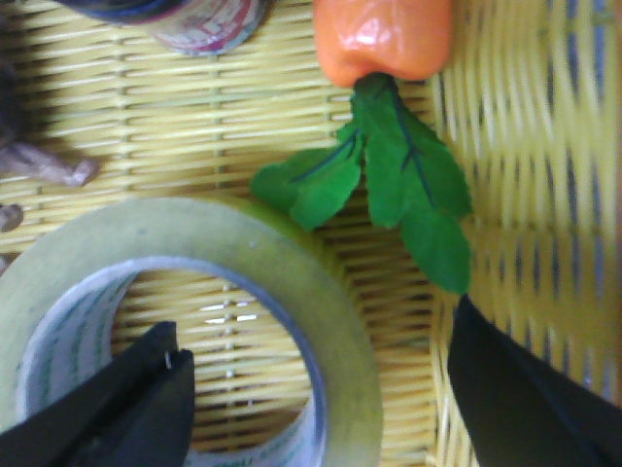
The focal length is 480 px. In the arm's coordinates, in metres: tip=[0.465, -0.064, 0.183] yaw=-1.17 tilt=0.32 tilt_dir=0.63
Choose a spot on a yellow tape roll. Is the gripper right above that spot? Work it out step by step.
Yellow tape roll: at (63, 289)
Where the gripper would land: (321, 348)
Gap right in the image ≈ -0.066 m
Gap up in the image ≈ 0.016 m
Image right, in the arm's axes = (cos(yaw), sin(yaw)) = (cos(-1.17), sin(-1.17)) = (0.390, -0.921)
Image up, in the arm's axes = (-sin(yaw), cos(yaw)) = (0.921, 0.390)
Move = gap right × image right + gap up × image up = -0.066 × (0.390, -0.921) + 0.016 × (0.921, 0.390) = (-0.011, 0.067) m
Target = tip + move = (0.465, -0.064) + (-0.011, 0.067) = (0.454, 0.003) m
Length of the move = √((-0.011)² + 0.067²) = 0.068 m
Lined up (within 0.02 m)? 0.068 ≥ 0.02, so no
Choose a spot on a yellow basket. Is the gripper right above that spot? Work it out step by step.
Yellow basket: at (523, 102)
Where the gripper would land: (321, 348)
Gap right in the image ≈ 0.054 m
Gap up in the image ≈ 0.061 m
Image right, in the arm's axes = (cos(yaw), sin(yaw)) = (cos(-1.17), sin(-1.17)) = (0.390, -0.921)
Image up, in the arm's axes = (-sin(yaw), cos(yaw)) = (0.921, 0.390)
Move = gap right × image right + gap up × image up = 0.054 × (0.390, -0.921) + 0.061 × (0.921, 0.390) = (0.077, -0.026) m
Target = tip + move = (0.465, -0.064) + (0.077, -0.026) = (0.542, -0.090) m
Length of the move = √(0.077² + (-0.026)²) = 0.081 m
Lined up (within 0.02 m)? 0.081 ≥ 0.02, so no
